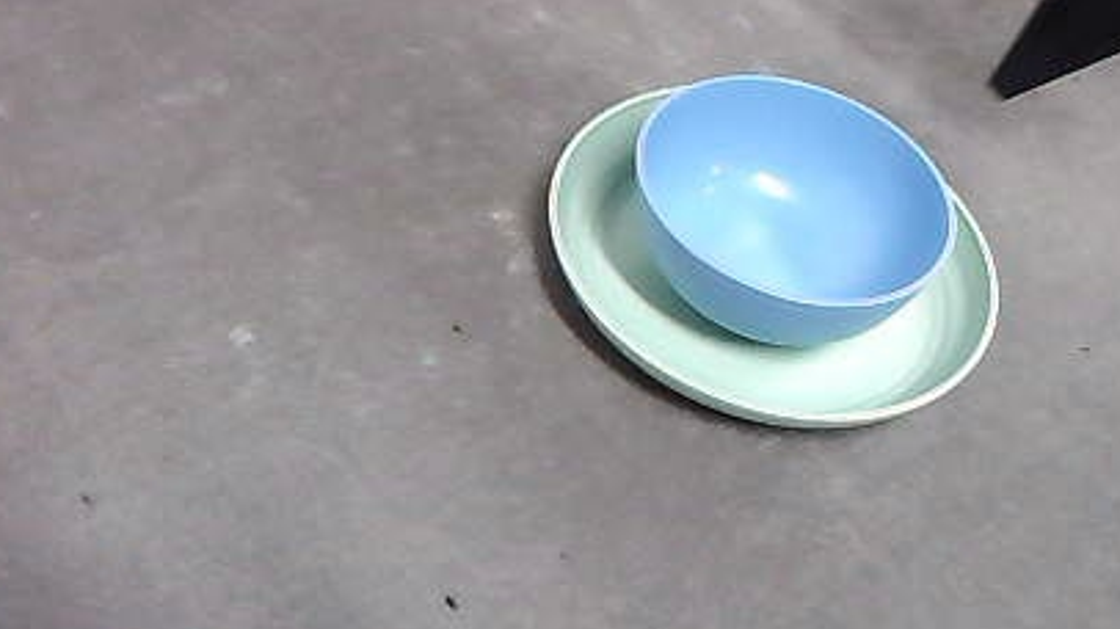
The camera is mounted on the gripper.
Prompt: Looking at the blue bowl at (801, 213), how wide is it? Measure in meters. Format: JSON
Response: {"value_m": 0.133}

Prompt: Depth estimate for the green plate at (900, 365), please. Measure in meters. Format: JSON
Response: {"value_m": 0.535}

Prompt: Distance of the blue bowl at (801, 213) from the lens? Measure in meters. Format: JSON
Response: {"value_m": 0.568}

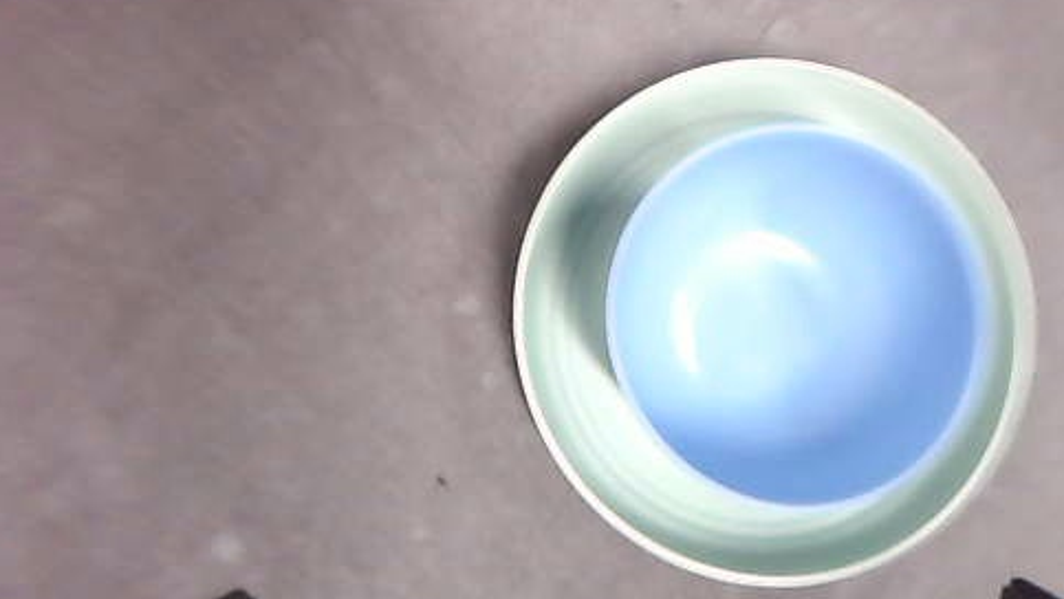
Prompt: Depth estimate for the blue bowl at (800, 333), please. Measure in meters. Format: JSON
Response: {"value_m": 0.402}

